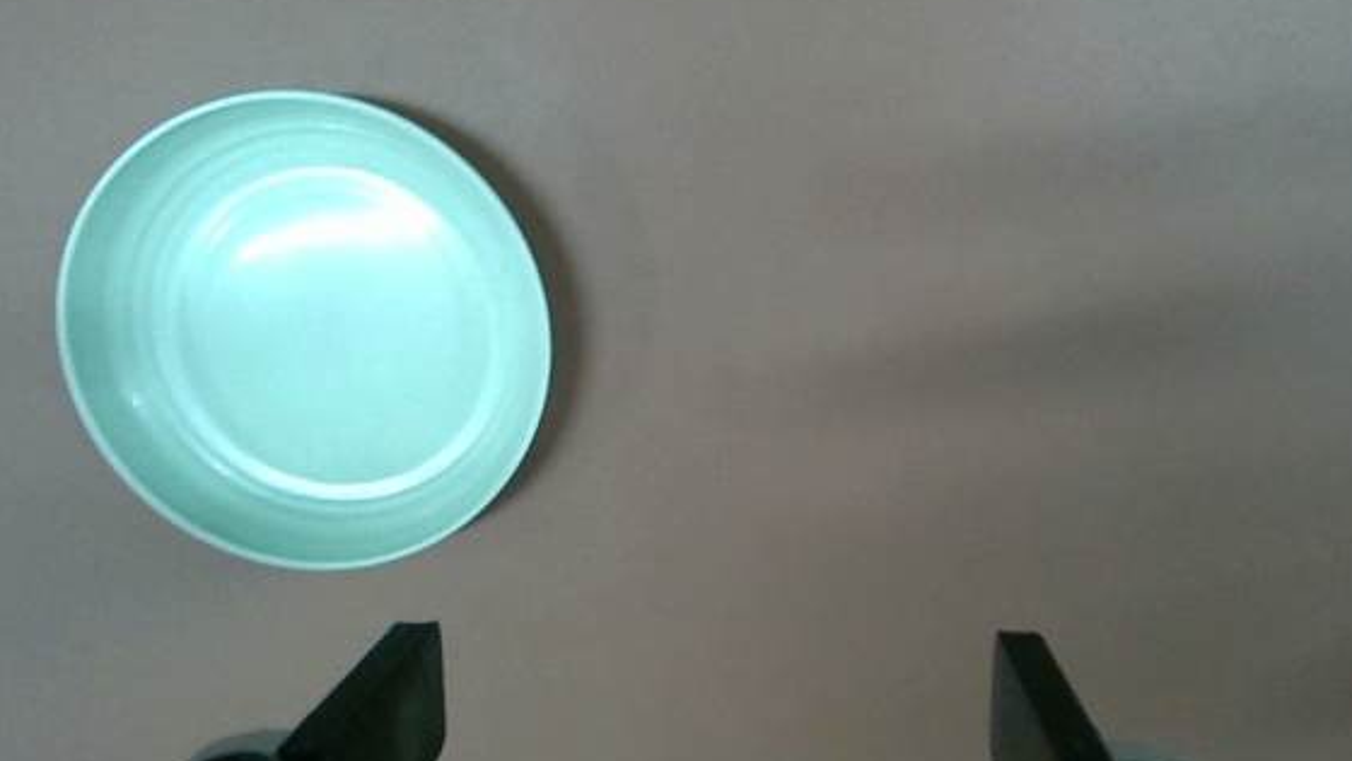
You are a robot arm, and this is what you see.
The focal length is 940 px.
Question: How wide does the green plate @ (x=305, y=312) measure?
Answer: Somewhere near 0.199 m.

